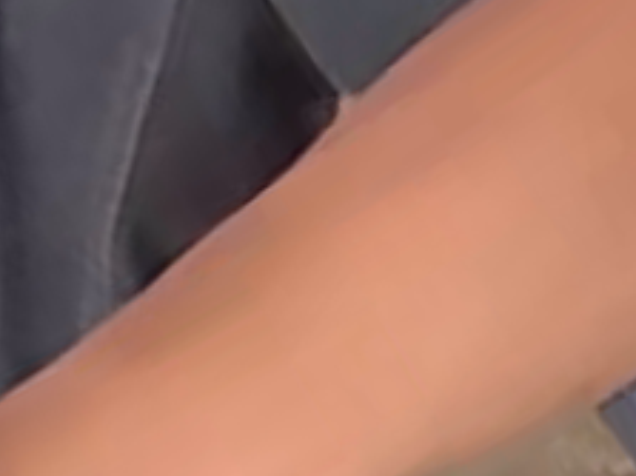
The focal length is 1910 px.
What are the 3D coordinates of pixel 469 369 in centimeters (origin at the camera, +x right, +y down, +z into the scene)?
(2.8, 2.5, 37.0)

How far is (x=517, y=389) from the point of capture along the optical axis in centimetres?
37.7

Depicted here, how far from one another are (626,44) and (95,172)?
0.198 meters

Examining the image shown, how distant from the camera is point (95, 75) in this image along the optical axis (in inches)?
20.26

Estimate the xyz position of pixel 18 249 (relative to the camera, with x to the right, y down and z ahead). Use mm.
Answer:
(-86, 4, 548)

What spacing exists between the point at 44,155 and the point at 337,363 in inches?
7.59

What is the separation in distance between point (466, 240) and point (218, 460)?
0.062 m

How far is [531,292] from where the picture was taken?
37.1 centimetres

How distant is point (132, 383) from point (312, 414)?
0.117 feet

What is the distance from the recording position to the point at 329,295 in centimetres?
35.9

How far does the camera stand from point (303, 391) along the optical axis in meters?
0.360

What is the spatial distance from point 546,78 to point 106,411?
104mm

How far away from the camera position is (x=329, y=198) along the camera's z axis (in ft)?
1.206

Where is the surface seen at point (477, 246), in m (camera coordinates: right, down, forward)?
(0.030, 0.001, 0.366)

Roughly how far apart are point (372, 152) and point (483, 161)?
0.022 m

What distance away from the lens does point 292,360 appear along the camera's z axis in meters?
0.359

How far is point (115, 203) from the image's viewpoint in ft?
1.722

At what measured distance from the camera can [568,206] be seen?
1.212 feet
